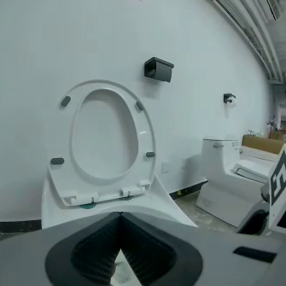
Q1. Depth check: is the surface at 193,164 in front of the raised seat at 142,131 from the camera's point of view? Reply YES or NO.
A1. NO

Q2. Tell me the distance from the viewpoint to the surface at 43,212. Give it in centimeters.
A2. about 24.7cm

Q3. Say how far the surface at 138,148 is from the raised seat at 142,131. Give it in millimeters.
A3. about 70mm

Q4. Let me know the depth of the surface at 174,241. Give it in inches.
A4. about 2.5in

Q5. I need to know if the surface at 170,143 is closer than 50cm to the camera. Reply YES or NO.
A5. NO

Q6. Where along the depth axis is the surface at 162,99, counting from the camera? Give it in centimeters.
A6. about 92.9cm

